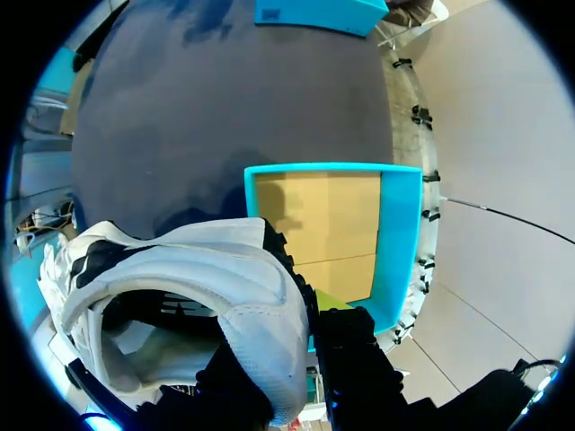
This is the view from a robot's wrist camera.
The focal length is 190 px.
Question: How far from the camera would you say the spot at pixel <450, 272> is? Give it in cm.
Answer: About 125.2 cm

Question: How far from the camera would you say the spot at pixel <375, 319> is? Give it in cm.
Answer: About 41.0 cm

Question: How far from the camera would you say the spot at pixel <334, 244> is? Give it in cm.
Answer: About 43.6 cm

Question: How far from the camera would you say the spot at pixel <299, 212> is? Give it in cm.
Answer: About 40.2 cm

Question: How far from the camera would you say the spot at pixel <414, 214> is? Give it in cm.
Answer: About 31.4 cm

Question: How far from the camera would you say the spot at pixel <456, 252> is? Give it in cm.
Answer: About 116.9 cm

